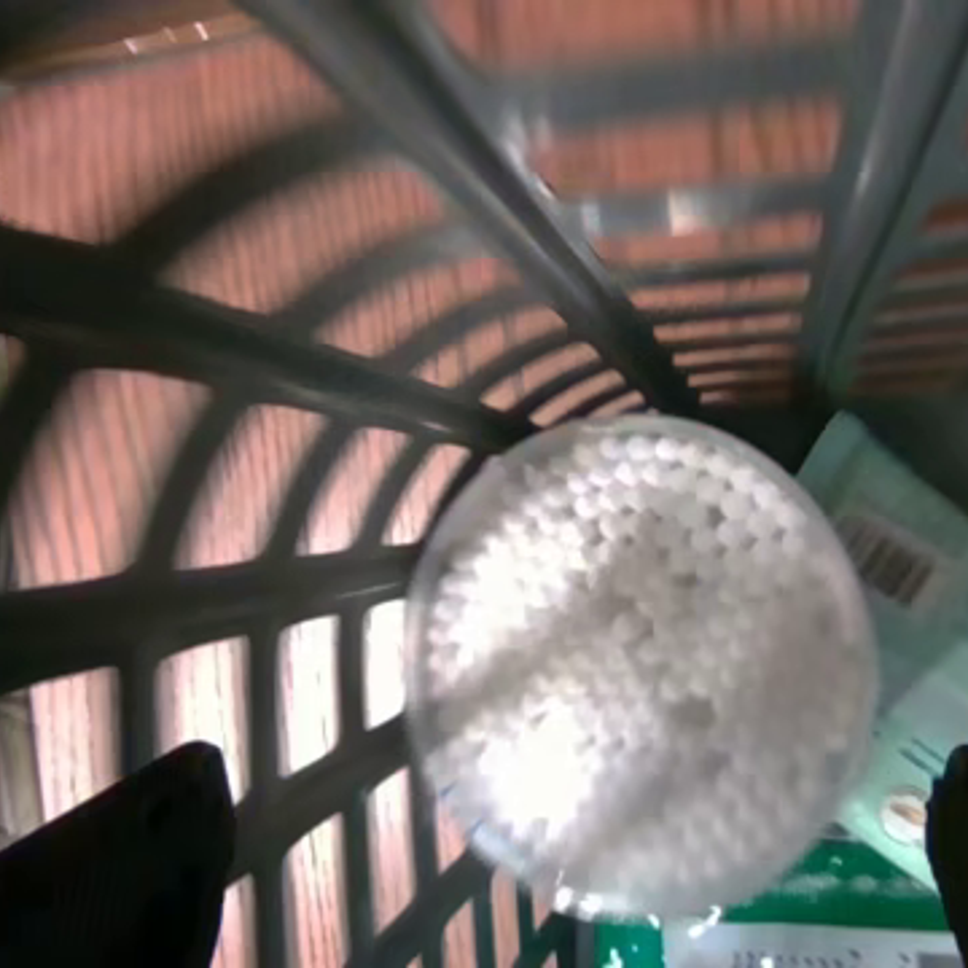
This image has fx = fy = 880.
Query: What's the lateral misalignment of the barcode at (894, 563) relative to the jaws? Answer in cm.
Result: right: 7.6 centimetres
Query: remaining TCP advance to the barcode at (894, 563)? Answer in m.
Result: ~0.106 metres
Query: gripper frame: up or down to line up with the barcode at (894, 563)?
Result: down
